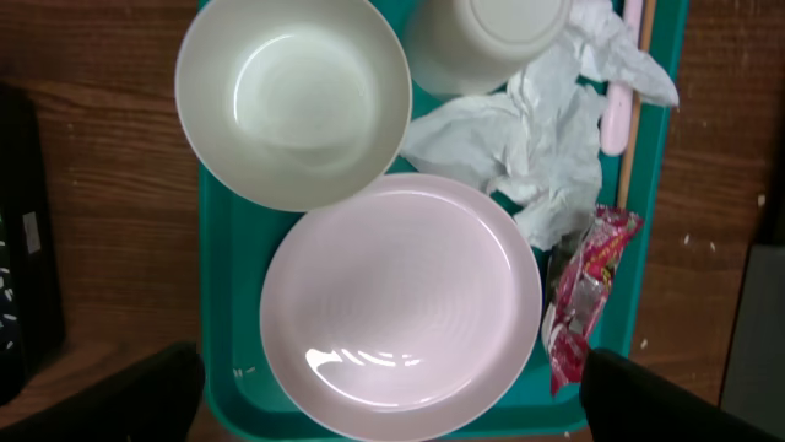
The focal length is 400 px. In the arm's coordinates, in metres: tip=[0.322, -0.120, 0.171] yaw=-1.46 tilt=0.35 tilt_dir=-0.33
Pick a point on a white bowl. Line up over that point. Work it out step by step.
White bowl: at (292, 81)
Going straight down, the gripper lands at: (352, 235)
Error right in the image ≈ -0.037 m
Error up in the image ≈ 0.097 m
Image right, in the arm's axes = (cos(yaw), sin(yaw)) = (cos(-1.46), sin(-1.46)) = (0.111, -0.994)
Image up, in the arm's axes = (-sin(yaw), cos(yaw)) = (0.994, 0.111)
Move = error right · image right + error up · image up = -0.037 · (0.111, -0.994) + 0.097 · (0.994, 0.111) = (0.092, 0.048) m
Goal = tip + move = (0.322, -0.120) + (0.092, 0.048) = (0.414, -0.072) m
Length of the move = √(0.092² + 0.048²) = 0.104 m
Lined up to begin with (within 0.02 m)? 0.104 ≥ 0.02, so no
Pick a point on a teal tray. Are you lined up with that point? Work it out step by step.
Teal tray: at (243, 228)
Going straight down, the gripper lands at: (352, 235)
Error right in the image ≈ -0.071 m
Error up in the image ≈ 0.005 m
Image right, in the arm's axes = (cos(yaw), sin(yaw)) = (cos(-1.46), sin(-1.46)) = (0.111, -0.994)
Image up, in the arm's axes = (-sin(yaw), cos(yaw)) = (0.994, 0.111)
Move = error right · image right + error up · image up = -0.071 · (0.111, -0.994) + 0.005 · (0.994, 0.111) = (-0.003, 0.071) m
Goal = tip + move = (0.322, -0.120) + (-0.003, 0.071) = (0.319, -0.049) m
Length of the move = √((-0.003)² + 0.071²) = 0.071 m
Lined up (within 0.02 m)? 0.071 ≥ 0.02, so no
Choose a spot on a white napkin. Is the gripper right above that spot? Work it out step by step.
White napkin: at (510, 141)
Going straight down, the gripper lands at: (352, 235)
Error right in the image ≈ 0.100 m
Error up in the image ≈ 0.062 m
Image right, in the arm's axes = (cos(yaw), sin(yaw)) = (cos(-1.46), sin(-1.46)) = (0.111, -0.994)
Image up, in the arm's axes = (-sin(yaw), cos(yaw)) = (0.994, 0.111)
Move = error right · image right + error up · image up = 0.100 · (0.111, -0.994) + 0.062 · (0.994, 0.111) = (0.073, -0.093) m
Goal = tip + move = (0.322, -0.120) + (0.073, -0.093) = (0.395, -0.213) m
Length of the move = √(0.073² + (-0.093)²) = 0.118 m
Lined up (within 0.02 m)? 0.118 ≥ 0.02, so no
